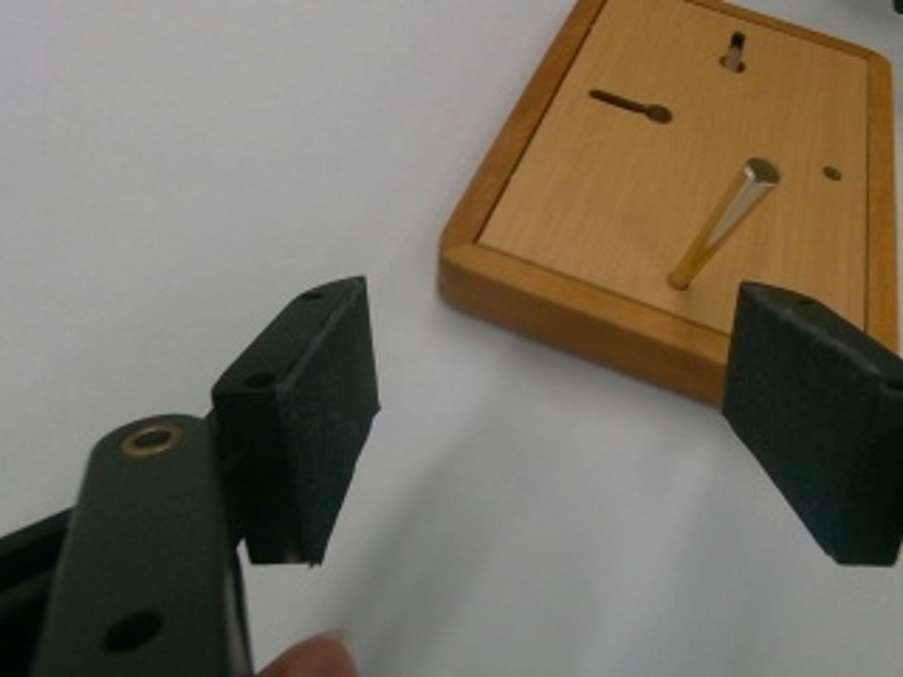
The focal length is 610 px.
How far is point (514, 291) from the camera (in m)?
0.154
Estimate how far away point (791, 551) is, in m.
0.146
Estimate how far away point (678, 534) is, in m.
0.145
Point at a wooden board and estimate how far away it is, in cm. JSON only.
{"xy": [599, 184], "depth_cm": 17.6}
